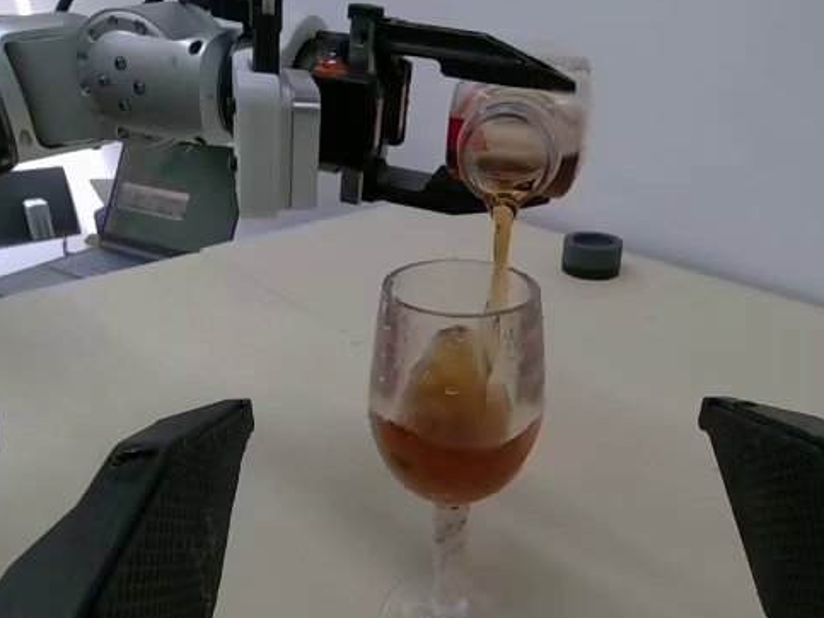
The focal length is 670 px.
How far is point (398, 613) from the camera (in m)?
0.32
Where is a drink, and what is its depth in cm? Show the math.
Location: (446, 475)
Endpoints: (383, 458), (523, 462)
Apparent size = √((523 - 383)² + (462 - 458)²) = 140 px
True size ≈ 5.3 cm
Distance from the camera = focal length · true size / apparent size = 670 · 5.3 / 140 = 25.4 cm
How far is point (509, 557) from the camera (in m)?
0.35
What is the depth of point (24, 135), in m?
0.29
